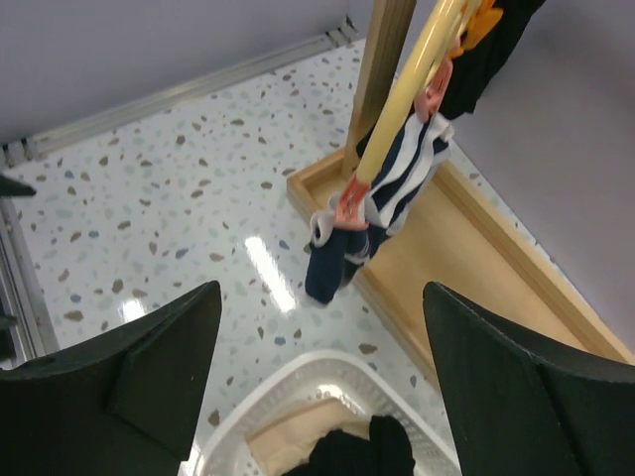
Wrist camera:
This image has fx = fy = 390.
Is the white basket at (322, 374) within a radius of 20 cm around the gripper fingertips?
Nope.
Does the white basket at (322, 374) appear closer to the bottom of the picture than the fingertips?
Yep.
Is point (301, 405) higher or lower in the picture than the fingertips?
Lower.
